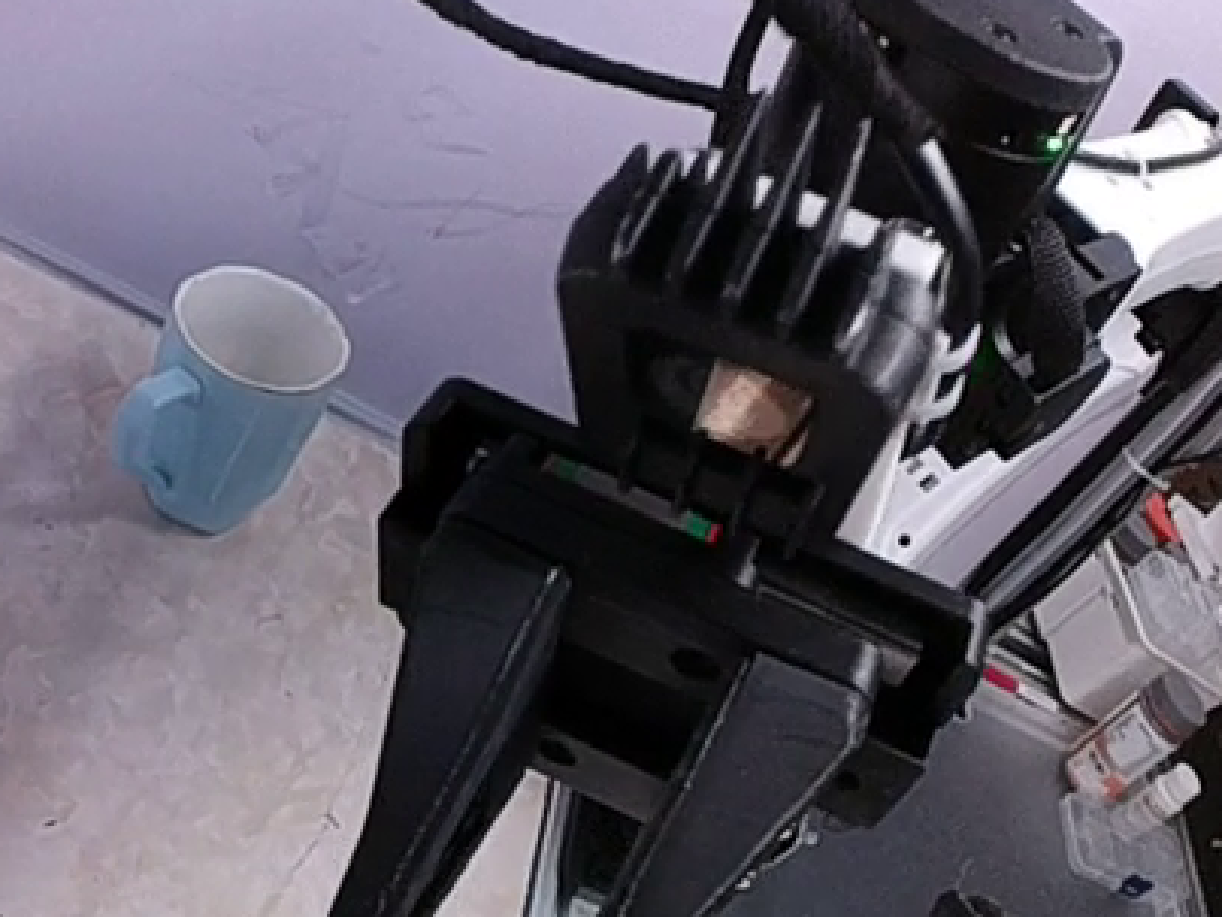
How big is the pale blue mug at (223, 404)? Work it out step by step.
Real size ≈ 12.7 cm
Opposite edges: (167, 517), (286, 279)
Size in pixels = sqrt((286 - 167)^2 + (517 - 279)^2) = 266 px
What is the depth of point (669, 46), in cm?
53.7
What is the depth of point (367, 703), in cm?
48.9
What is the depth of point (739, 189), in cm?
9.0
